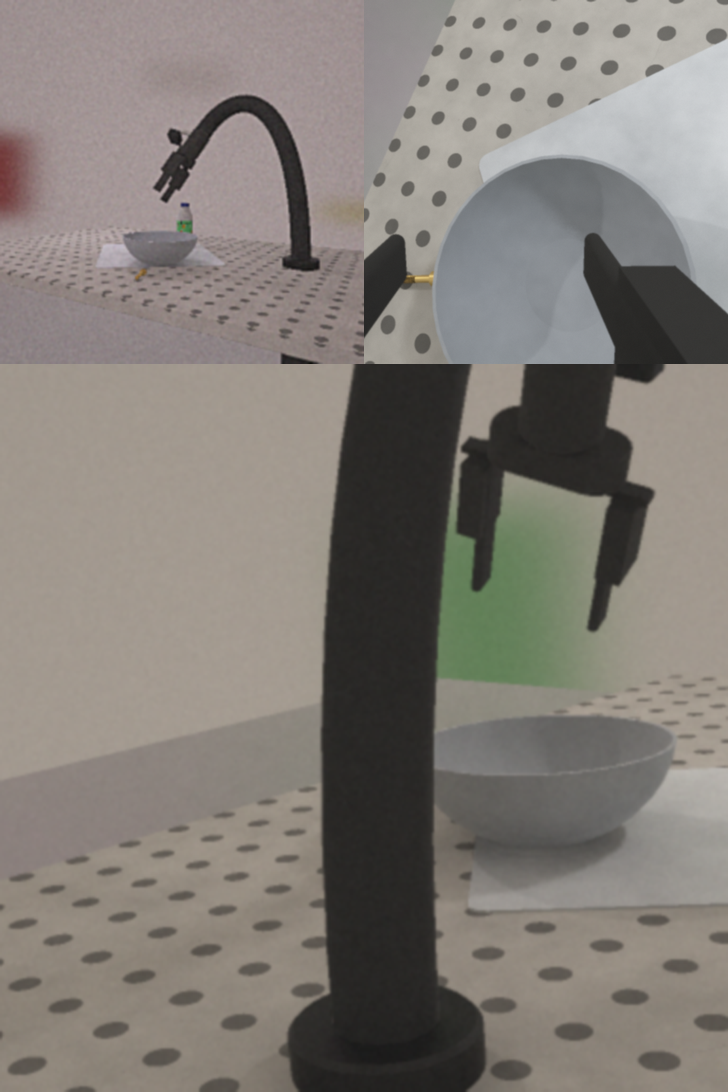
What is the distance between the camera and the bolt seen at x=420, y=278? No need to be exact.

That's 34 cm.

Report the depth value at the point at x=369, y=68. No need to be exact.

186 cm or so.

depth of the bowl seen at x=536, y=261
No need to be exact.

Looks like 32 cm.

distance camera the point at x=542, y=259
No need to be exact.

Maybe 32 cm.

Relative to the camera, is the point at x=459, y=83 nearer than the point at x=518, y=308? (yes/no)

No.

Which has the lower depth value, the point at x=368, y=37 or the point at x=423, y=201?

The point at x=423, y=201.

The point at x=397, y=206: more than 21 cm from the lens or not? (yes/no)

Yes.

